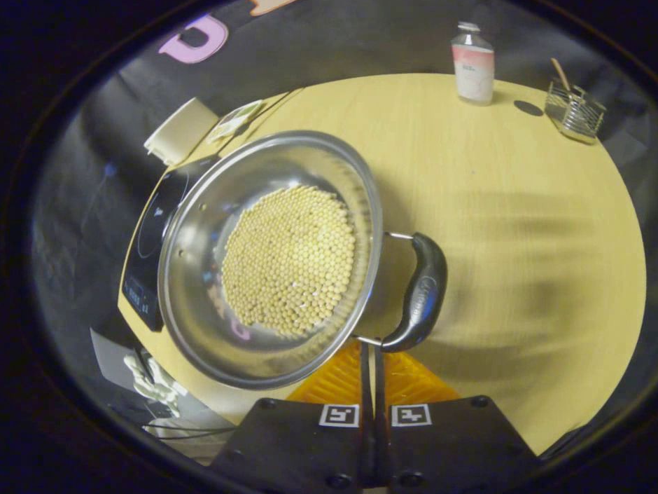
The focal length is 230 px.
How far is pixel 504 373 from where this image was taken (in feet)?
0.407

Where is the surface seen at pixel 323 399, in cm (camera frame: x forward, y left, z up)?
(7.7, 0.6, -7.5)

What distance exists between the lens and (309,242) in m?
0.248

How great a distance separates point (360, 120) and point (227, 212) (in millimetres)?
267

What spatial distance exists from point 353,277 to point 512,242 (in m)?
0.165

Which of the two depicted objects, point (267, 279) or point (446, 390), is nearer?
point (446, 390)

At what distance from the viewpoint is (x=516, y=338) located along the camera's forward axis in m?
0.133

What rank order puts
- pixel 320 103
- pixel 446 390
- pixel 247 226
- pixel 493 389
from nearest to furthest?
pixel 446 390 → pixel 493 389 → pixel 247 226 → pixel 320 103

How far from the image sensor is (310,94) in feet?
1.432

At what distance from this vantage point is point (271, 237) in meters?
0.270

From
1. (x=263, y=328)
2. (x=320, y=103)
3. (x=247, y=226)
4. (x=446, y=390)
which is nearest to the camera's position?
(x=446, y=390)

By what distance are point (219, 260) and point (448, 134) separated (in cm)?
37.7

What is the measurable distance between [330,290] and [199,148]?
0.670m

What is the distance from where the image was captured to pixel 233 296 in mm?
267

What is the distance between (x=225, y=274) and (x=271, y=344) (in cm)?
12.8

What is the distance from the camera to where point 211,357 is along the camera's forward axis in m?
0.195

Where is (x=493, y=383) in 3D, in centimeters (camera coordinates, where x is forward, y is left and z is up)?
(12.4, -14.1, -14.2)

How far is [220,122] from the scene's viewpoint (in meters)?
0.561

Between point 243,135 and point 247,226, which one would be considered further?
point 243,135

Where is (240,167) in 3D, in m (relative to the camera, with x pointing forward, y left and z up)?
(0.262, 0.120, 0.115)

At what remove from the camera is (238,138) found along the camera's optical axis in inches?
18.14

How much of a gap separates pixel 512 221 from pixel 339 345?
0.691 ft

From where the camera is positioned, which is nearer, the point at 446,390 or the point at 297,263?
the point at 446,390
